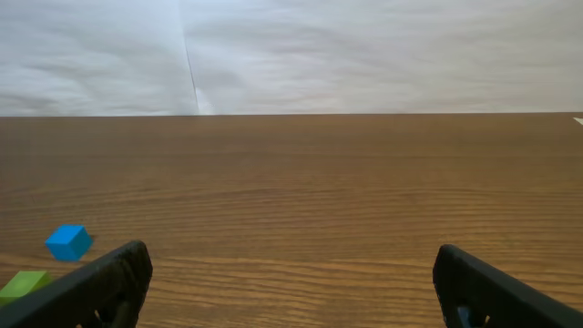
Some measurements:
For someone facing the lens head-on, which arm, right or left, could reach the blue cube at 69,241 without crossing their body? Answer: right
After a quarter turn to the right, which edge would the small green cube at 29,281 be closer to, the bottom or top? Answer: top
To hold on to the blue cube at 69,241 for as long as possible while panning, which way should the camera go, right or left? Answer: left
